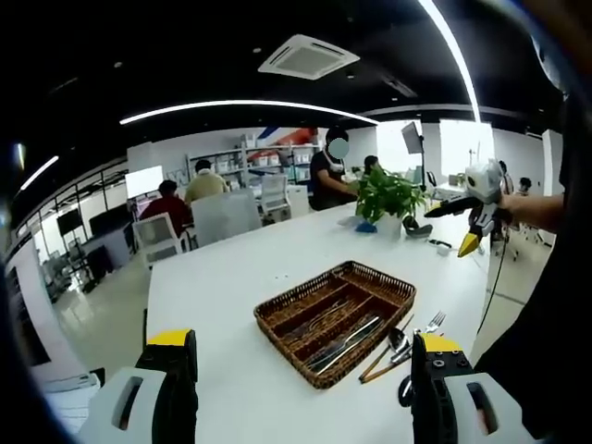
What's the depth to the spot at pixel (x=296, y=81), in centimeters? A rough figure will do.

About 285 cm.

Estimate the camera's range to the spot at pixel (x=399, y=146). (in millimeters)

About 4516 mm.

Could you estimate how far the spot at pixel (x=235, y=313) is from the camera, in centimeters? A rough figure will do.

About 48 cm.

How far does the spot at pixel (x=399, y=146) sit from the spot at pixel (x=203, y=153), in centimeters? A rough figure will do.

About 529 cm.

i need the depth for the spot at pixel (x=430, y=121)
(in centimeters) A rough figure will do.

About 352 cm.

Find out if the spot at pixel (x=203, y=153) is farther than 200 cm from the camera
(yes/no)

Yes.

